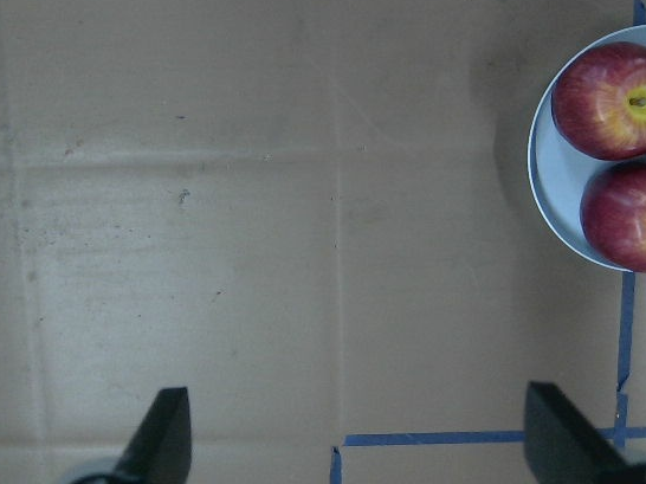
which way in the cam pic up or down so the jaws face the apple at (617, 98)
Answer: up
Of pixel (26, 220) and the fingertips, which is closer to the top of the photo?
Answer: pixel (26, 220)
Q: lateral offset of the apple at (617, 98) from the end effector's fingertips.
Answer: right 18.0 centimeters
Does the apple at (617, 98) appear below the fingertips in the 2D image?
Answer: no
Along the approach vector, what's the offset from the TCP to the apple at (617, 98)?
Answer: 20.1 centimeters
